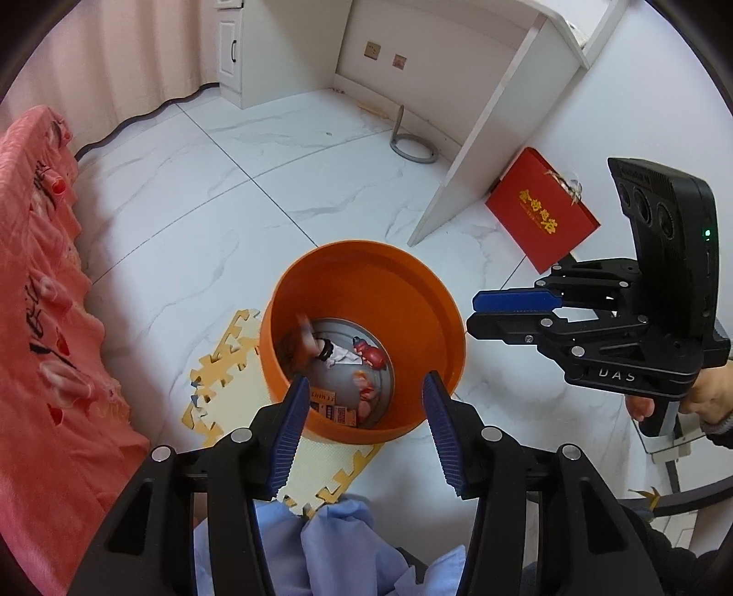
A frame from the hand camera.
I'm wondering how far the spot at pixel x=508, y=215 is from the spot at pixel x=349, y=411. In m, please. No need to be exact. 0.89 meters
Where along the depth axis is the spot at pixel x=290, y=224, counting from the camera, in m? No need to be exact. 0.74 meters
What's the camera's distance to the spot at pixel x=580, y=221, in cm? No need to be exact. 68 centimeters
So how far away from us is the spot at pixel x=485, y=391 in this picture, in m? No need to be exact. 0.67 meters
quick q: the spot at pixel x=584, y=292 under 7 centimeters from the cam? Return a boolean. False
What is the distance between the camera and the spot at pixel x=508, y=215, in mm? 902 millimeters
